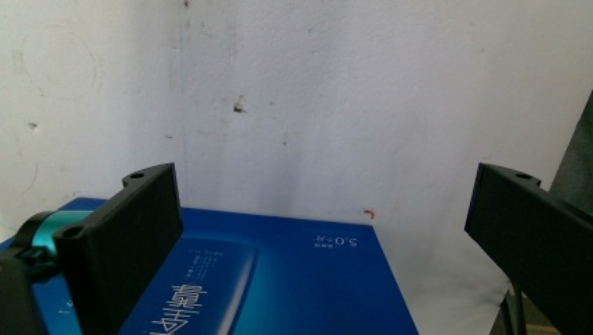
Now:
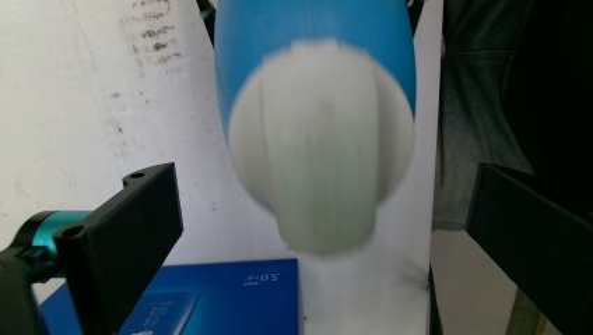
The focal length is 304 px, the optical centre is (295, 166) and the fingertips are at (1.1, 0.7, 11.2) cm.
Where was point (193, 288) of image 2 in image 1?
[249, 240]
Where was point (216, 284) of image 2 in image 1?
[279, 239]
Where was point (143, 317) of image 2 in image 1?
[183, 267]
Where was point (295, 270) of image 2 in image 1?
[374, 238]
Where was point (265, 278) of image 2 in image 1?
[340, 242]
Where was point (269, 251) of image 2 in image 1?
[340, 211]
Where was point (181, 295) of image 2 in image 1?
[232, 245]
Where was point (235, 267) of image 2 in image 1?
[302, 224]
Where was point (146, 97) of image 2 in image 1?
out of view
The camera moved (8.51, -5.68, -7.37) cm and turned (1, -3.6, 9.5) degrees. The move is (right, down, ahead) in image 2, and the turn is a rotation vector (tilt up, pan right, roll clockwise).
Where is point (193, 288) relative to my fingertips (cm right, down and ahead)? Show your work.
In image 1: (249, 240)
Lens distortion: small
Without the rotation = (249, 240) rotated by (-1, 3.6, -9.5) degrees = (281, 250)
Disparity in x = 281 - 193 = 88 px
Pixels from centre = 281 - 295 = -14 px
Depth = (focal length * move right - pixels from centre * move ahead) / disparity = (304 * 8.51 - (-14) * (-7.37)) / 88 = (2587.04 - 103.18) / 88 = 2483.86 / 88 = 28.2 cm
Right of the camera = (x - centre x) * depth / focal length = (193 - 295) * 28.2 / 304 = -9.5 cm
Down from the camera = (y - centre y) * depth / focal length = (288 - 166) * 28.2 / 304 = 11.3 cm
Offset = (right, down, depth) - fingertips = (-9.5, 11.3, 28.2) - (1.1, 0.7, 11.2) = (-10.6, 10.6, 17.0) cm
If I closed now, would that point be between the fingertips? no
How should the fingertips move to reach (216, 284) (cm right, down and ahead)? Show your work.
In image 1: (279, 239)
Lens distortion: small
Without the rotation = (279, 239) rotated by (-1, 3.6, -9.5) degrees = (311, 245)
Disparity in x = 311 - 216 = 95 px
Pixels from centre = 311 - 295 = 16 px
Depth = (focal length * move right - pixels from centre * move ahead) / disparity = (304 * 8.51 - 16 * (-7.37)) / 95 = (2587.04 - (-117.92)) / 95 = 2704.96 / 95 = 28.5 cm
Right of the camera = (x - centre x) * depth / focal length = (216 - 295) * 28.5 / 304 = -7.4 cm
Down from the camera = (y - centre y) * depth / focal length = (284 - 166) * 28.5 / 304 = 11.1 cm
Offset = (right, down, depth) - fingertips = (-7.4, 11.1, 28.5) - (1.1, 0.7, 11.2) = (-8.5, 10.4, 17.3) cm
If I closed now, would that point be between the fingertips? no
